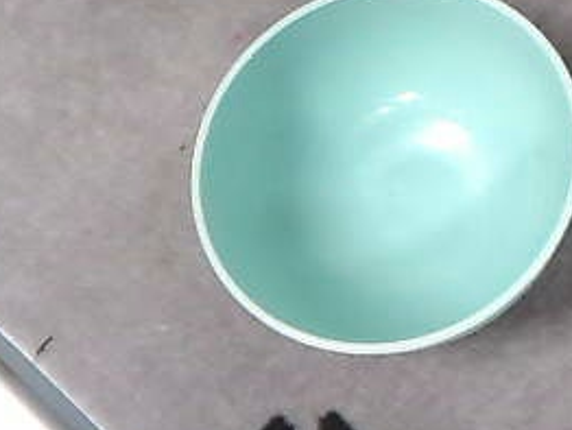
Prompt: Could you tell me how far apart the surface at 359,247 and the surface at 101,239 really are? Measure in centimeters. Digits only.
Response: 11

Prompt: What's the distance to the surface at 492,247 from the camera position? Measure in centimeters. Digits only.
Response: 32

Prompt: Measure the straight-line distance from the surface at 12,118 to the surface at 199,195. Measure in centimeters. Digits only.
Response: 15

